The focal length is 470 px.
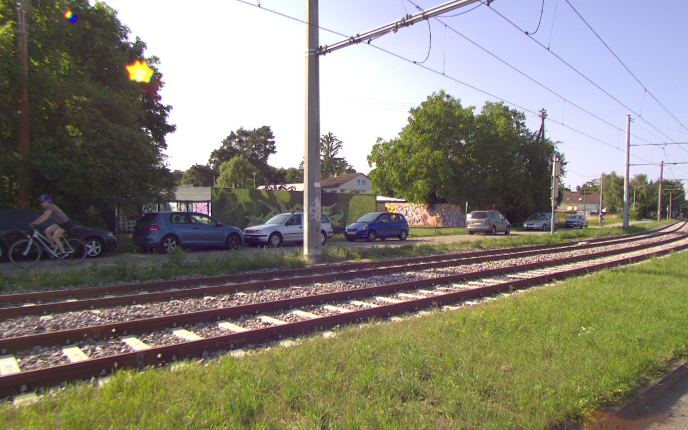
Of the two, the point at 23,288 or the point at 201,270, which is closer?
the point at 23,288

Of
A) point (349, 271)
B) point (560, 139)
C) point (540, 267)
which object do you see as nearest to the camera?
point (349, 271)

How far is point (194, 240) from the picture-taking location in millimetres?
16365

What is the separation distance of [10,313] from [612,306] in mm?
8435

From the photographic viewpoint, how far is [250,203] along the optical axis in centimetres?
3005

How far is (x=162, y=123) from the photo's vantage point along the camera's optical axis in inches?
1223

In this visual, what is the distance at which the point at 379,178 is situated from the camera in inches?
1936

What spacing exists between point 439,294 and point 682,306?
12.1 ft

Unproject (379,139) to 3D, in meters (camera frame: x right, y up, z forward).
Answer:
(3.84, 7.84, 51.26)

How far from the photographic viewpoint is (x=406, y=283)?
377 inches

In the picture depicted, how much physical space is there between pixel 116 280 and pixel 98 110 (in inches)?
475

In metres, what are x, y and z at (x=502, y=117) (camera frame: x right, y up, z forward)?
(15.74, 9.29, 47.36)

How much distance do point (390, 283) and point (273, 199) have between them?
22.1 m

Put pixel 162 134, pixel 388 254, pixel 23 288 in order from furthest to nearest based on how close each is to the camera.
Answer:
pixel 162 134 → pixel 388 254 → pixel 23 288

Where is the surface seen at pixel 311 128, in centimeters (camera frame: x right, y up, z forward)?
(-95, 241, 1348)

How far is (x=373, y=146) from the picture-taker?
5125 centimetres

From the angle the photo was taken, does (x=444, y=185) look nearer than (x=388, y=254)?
No

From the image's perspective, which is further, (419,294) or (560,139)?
(560,139)

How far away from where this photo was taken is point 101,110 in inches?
756

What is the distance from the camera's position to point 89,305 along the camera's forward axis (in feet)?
23.2

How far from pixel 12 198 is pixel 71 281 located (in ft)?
31.1

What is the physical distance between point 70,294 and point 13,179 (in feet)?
34.3

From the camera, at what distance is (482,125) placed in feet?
150
